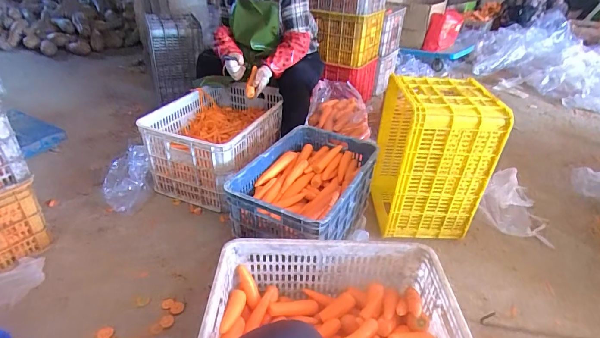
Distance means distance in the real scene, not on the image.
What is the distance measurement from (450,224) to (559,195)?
0.76 metres

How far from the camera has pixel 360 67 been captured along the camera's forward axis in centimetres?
206.2

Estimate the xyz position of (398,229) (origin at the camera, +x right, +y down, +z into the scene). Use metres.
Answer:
(0.360, 0.222, 1.240)

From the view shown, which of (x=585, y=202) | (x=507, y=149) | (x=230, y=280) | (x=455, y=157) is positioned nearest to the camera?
(x=230, y=280)

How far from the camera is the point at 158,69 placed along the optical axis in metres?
2.03

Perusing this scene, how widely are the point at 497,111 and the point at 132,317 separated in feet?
4.05

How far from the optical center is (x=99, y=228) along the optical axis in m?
1.28

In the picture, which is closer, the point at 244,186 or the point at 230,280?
the point at 230,280

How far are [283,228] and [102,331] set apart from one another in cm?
57.0

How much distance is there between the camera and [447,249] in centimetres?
124.0

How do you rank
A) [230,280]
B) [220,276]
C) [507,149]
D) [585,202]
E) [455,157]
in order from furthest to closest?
[507,149] > [585,202] > [455,157] > [230,280] > [220,276]

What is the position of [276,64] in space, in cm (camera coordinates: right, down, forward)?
(-10.5, -46.0, 148.7)

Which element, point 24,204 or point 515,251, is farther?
point 515,251

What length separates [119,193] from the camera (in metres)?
1.37

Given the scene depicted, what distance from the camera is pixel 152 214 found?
1.38 m

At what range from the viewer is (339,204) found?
101.3 centimetres

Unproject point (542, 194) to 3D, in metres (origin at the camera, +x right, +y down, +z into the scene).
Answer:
(1.117, 0.116, 1.561)

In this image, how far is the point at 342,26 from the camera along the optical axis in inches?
76.89

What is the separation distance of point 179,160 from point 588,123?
257.3 cm

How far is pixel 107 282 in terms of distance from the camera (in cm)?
108.8

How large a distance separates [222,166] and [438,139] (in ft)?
2.45

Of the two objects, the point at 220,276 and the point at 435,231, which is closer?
the point at 220,276

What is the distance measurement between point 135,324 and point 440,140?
104.2 cm
